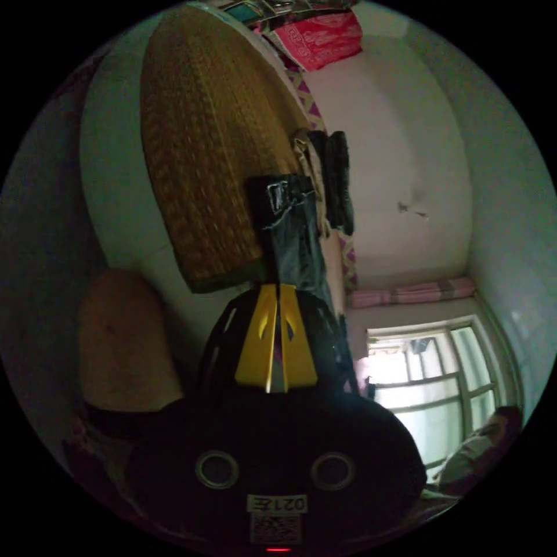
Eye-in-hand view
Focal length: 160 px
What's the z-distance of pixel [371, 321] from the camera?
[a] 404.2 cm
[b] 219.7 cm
b
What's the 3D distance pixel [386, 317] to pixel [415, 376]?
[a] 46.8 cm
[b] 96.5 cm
b
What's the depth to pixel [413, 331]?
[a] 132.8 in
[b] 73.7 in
b
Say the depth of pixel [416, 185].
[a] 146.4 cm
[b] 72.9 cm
a
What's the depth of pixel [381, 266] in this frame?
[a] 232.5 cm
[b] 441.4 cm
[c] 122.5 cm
a
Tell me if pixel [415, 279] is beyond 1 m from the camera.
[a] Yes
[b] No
a
